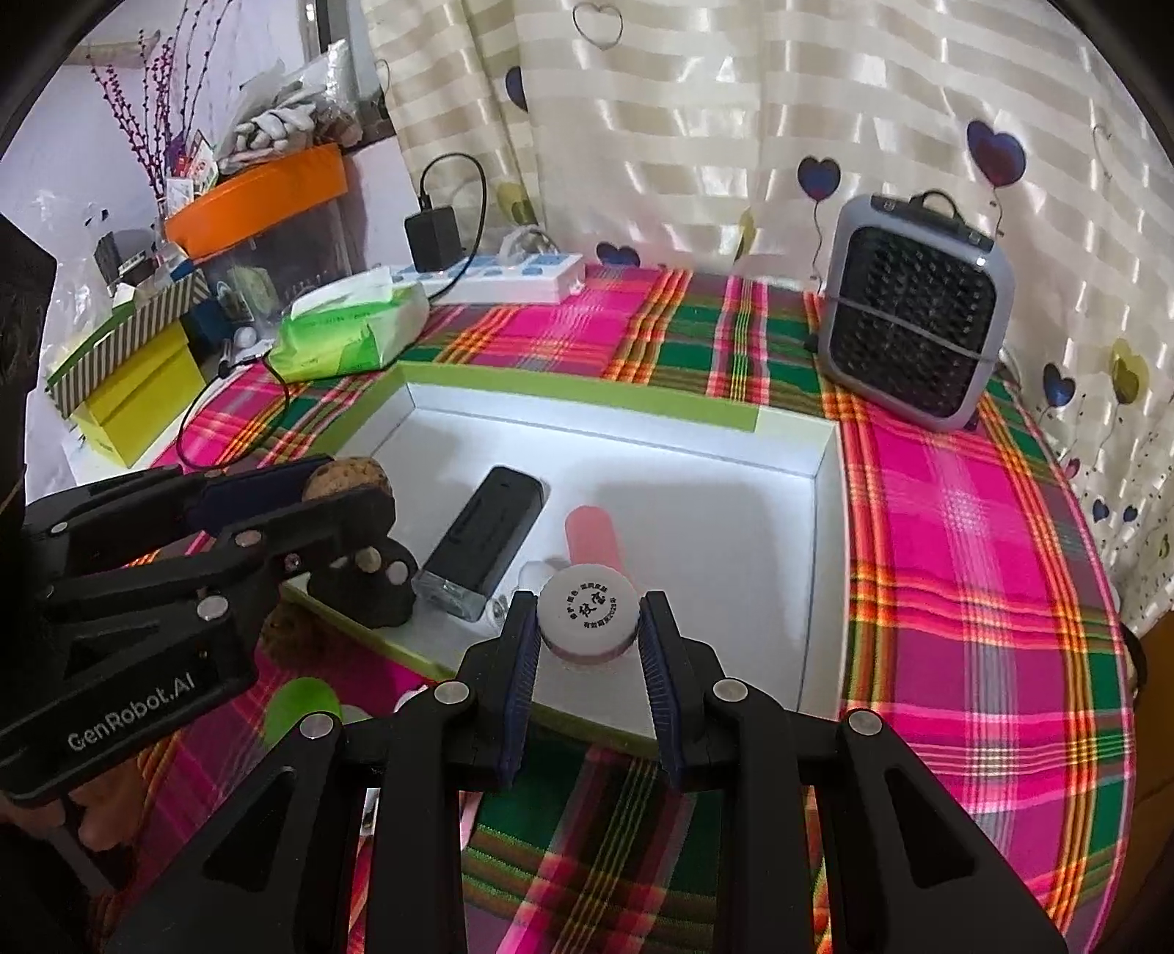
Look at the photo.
From the image, the width of the small round white-lidded jar at pixel (588,607) is estimated at 2.6 cm.
The segment joining the grey fan heater at pixel (919,289) and the small round white-lidded jar at pixel (588,607) has a length of 24.3 cm.
Checking the grey fan heater at pixel (919,289) against the small round white-lidded jar at pixel (588,607), the one with less depth is the small round white-lidded jar.
